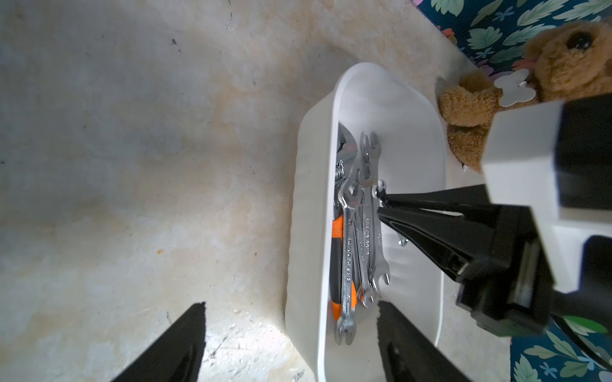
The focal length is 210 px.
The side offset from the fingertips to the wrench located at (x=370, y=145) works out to 84 mm to the right.
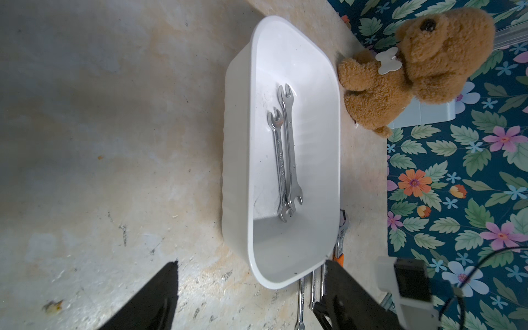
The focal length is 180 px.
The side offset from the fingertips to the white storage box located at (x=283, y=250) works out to 31 mm to the right.
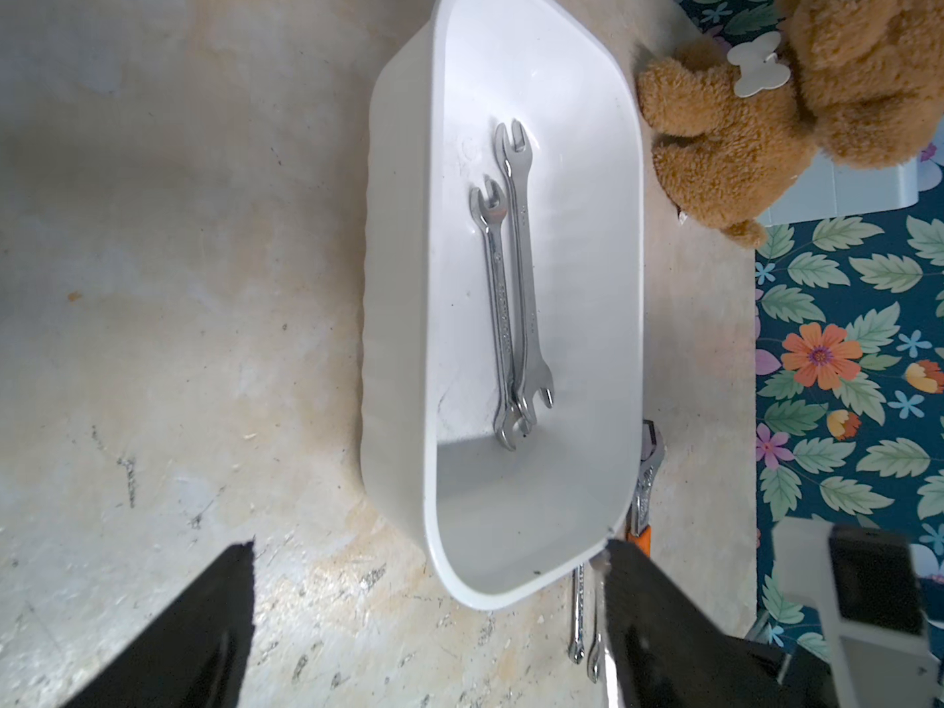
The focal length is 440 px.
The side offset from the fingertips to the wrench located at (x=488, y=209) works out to 25 mm to the right.
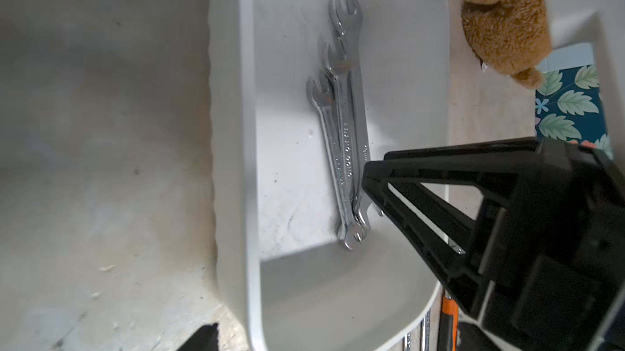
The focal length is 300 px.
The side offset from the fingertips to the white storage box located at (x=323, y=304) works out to 17 mm to the left.
